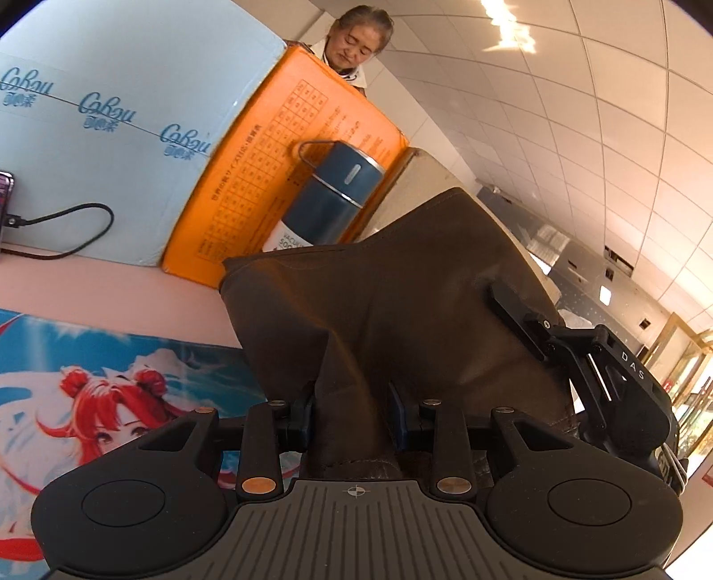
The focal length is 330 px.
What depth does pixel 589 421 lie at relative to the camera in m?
0.149

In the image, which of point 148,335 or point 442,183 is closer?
point 148,335

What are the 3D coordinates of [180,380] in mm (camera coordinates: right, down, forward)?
(-134, 55, 222)

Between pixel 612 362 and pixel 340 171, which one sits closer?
pixel 612 362

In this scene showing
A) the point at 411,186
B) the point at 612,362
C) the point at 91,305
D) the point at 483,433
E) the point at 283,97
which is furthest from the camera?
the point at 411,186

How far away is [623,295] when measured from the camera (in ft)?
13.357

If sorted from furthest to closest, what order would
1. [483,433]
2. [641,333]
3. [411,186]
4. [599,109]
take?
[641,333]
[599,109]
[411,186]
[483,433]

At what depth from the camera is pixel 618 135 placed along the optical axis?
1731mm

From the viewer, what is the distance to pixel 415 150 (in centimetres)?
37.8

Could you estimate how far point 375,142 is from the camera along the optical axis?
14.52 inches

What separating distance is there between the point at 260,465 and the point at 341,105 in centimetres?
36.2

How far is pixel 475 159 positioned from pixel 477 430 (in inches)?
218.64

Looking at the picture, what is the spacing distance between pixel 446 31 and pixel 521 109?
1.075 metres

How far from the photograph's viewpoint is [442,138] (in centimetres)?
463.1

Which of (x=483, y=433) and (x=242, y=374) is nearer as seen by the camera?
(x=483, y=433)

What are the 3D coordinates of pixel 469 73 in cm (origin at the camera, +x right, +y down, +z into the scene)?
(110.9, -233.0, 258.0)

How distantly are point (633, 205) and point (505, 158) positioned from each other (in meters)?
2.014

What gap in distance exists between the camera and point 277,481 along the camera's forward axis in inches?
2.45

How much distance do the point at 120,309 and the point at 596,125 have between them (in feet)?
10.057

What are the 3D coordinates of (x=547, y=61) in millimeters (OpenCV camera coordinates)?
(1390, -1801, 1632)

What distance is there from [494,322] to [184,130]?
11.64 inches

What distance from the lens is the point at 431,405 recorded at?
99 millimetres

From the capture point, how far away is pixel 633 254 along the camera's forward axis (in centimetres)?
308.7
